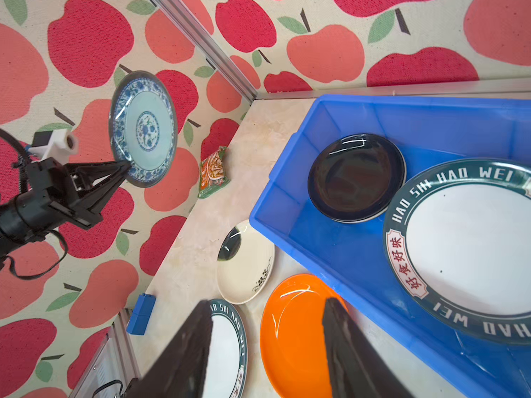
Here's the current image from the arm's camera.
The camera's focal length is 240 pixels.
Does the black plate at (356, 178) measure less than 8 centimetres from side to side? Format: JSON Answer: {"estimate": false}
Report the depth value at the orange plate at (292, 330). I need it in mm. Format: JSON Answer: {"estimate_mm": 357}
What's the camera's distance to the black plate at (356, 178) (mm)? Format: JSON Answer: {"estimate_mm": 383}
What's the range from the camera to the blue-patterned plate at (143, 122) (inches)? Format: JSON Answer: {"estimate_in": 14.1}
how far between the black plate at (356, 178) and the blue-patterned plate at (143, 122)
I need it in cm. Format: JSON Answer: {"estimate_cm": 34.0}
